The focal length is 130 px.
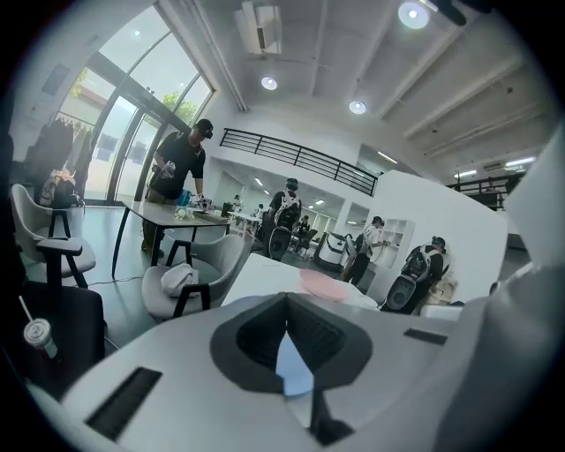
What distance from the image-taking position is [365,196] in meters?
4.14

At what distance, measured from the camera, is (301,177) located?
426.2cm

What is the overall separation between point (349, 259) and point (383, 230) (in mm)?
1184

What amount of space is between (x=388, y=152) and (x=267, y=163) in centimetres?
483.5

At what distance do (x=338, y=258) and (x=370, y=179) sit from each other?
10.797ft

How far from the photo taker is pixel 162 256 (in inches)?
57.73

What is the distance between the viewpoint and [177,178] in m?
1.27

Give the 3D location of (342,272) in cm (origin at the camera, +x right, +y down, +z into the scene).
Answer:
(167.6, 126.4, 343.0)

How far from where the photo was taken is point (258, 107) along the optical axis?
4300 mm

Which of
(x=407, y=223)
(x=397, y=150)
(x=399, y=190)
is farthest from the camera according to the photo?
(x=397, y=150)

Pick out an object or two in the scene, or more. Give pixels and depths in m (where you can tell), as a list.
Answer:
- whole desk [255,274]: 0.527 m
- large blue plate [291,365]

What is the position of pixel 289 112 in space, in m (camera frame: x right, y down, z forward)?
(0.243, -4.487, 4.249)

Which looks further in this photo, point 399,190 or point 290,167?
point 290,167

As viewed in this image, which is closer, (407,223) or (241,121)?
(407,223)

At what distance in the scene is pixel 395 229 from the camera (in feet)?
8.14

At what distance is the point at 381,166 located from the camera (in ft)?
17.55

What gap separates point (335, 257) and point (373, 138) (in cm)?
487.7

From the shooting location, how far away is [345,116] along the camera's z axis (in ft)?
13.24
